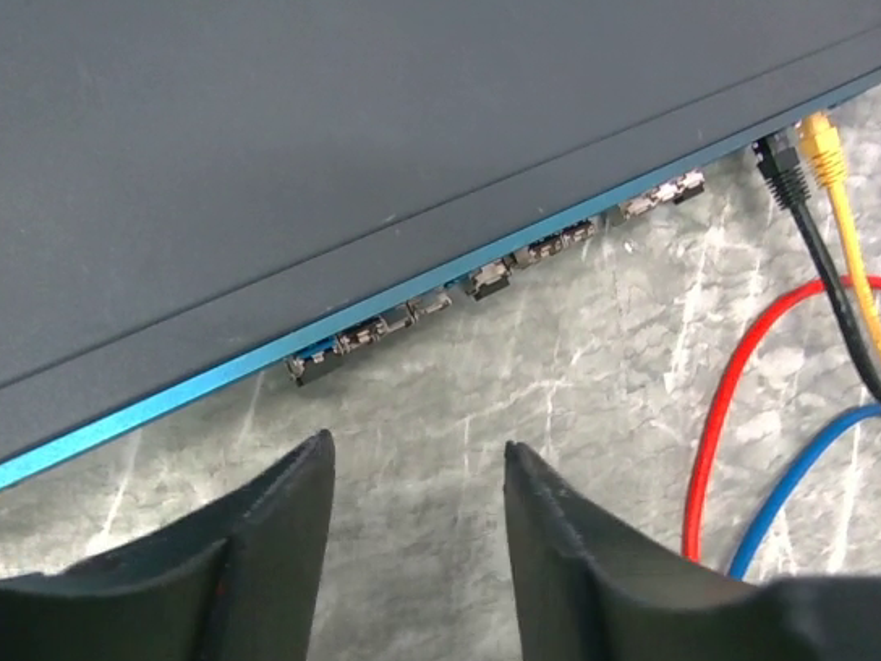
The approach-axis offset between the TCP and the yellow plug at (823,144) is 15.8 cm.
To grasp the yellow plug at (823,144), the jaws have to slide right.
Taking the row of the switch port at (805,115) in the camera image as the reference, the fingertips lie below it.
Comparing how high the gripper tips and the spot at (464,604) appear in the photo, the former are higher.
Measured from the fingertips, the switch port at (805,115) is 20.6 cm away.
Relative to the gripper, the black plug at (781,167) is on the right.
